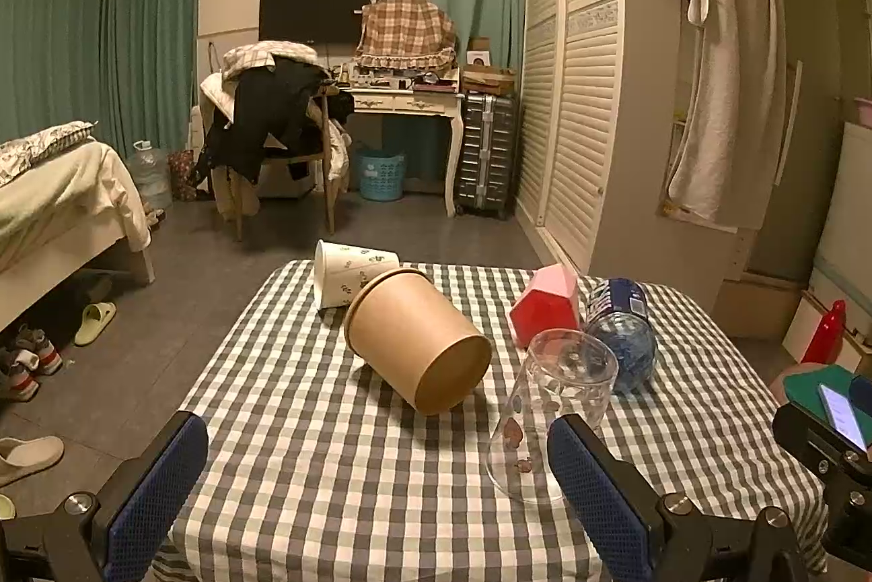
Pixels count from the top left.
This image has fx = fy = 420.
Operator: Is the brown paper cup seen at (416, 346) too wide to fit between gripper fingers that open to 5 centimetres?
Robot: yes
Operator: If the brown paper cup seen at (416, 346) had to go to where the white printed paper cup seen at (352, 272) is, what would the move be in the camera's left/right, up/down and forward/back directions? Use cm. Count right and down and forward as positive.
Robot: (-5.1, -5.8, 13.1)
